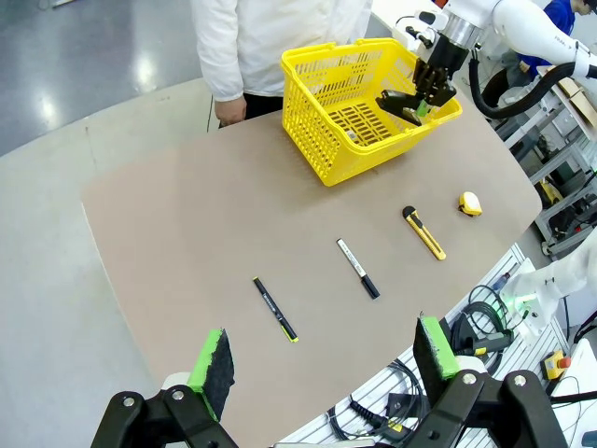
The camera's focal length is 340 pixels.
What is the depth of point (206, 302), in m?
0.558
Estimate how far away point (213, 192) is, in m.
0.643
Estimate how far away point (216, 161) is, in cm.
67.3
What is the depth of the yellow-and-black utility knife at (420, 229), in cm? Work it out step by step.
Physical span ≈ 14.4 cm
Opposite edges: (405, 207), (441, 260)
Span in pixels = √((441 - 405)² + (260 - 207)²) = 64 px
Depth = focal length · physical span / span in pixels = 340 · 14.4 / 64 = 76.5 cm
